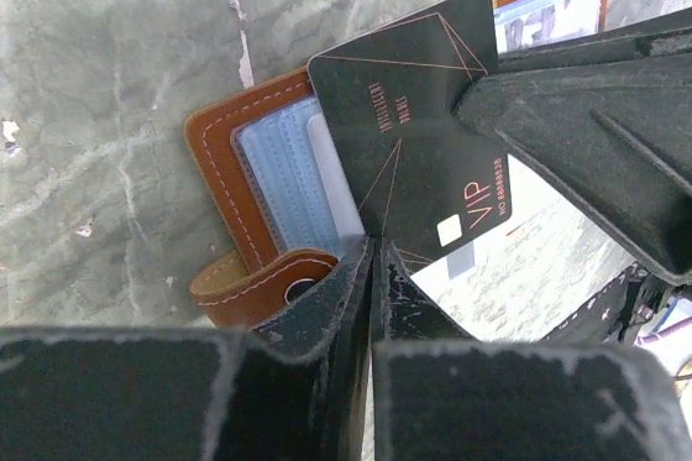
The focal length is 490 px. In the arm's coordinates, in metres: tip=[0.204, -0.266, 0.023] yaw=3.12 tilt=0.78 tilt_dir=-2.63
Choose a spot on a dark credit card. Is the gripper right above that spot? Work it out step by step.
Dark credit card: at (429, 187)
Spot straight below the gripper: (362, 226)
Error right in the image ≈ 0.016 m
Error up in the image ≈ 0.016 m
Image right, in the arm's axes = (cos(yaw), sin(yaw)) = (cos(3.12), sin(3.12)) = (-1.000, 0.022)
Image up, in the arm's axes = (-sin(yaw), cos(yaw)) = (-0.022, -1.000)
Move = error right × image right + error up × image up = 0.016 × (-1.000, 0.022) + 0.016 × (-0.022, -1.000) = (-0.016, -0.016) m
Target = tip + move = (0.204, -0.266) + (-0.016, -0.016) = (0.188, -0.282) m
Distance to move = √((-0.016)² + (-0.016)²) = 0.023 m
Lined up (within 0.02 m)? 0.023 ≥ 0.02, so no
